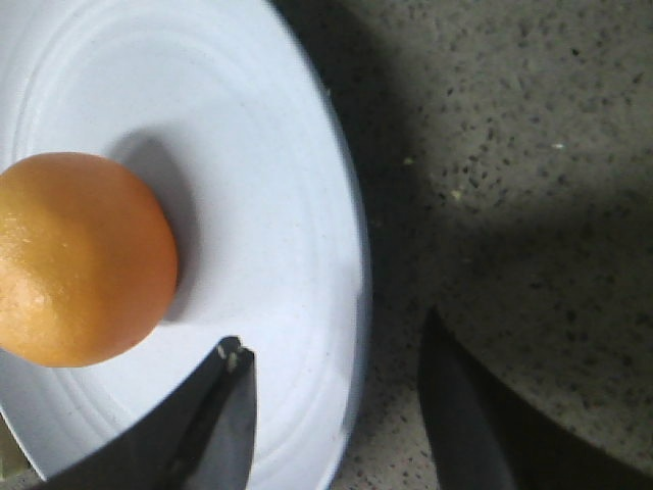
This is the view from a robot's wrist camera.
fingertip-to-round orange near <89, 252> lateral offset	Left by 7 centimeters
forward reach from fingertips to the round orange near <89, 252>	4 centimeters
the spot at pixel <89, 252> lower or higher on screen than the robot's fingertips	Higher
